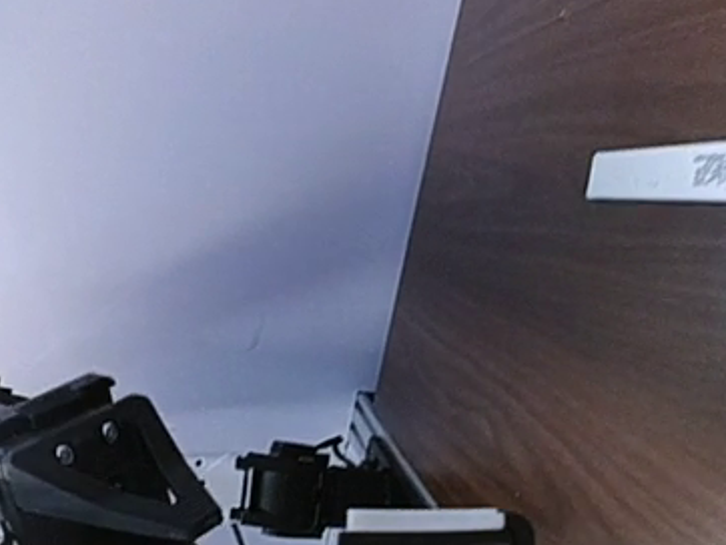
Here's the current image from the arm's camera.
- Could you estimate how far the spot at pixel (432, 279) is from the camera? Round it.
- 26 inches.
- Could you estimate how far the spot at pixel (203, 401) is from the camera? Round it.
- 32 inches.
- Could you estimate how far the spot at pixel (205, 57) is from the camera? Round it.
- 30 inches.
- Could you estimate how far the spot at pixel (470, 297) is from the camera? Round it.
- 22 inches.
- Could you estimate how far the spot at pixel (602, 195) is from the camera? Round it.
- 15 inches.
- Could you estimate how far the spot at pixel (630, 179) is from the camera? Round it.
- 14 inches.
